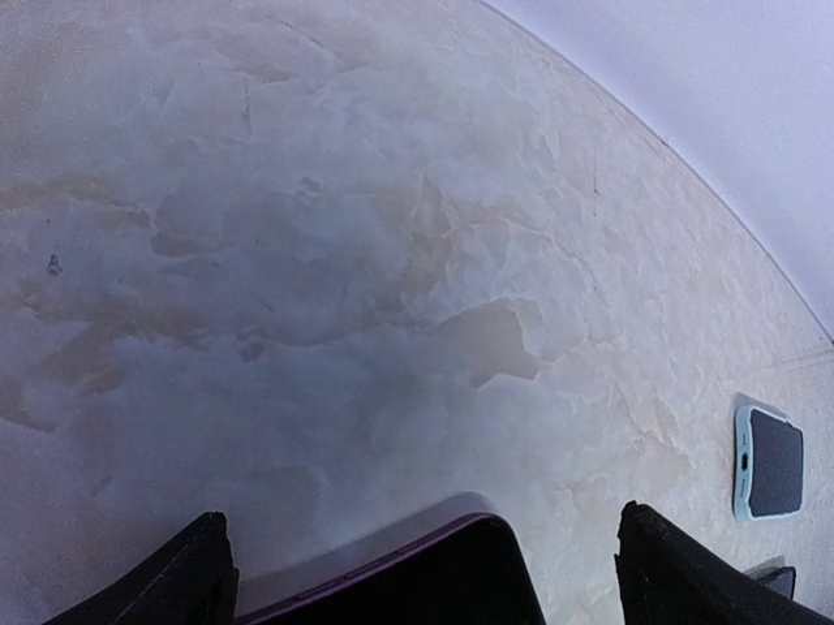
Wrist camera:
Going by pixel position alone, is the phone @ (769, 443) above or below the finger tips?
Above
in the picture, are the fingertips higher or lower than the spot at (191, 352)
Lower
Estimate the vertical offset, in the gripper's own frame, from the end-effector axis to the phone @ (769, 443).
Down: 9.9 centimetres
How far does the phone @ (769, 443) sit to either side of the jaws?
Right: 23.9 centimetres
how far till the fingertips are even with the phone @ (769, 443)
About 11.5 centimetres
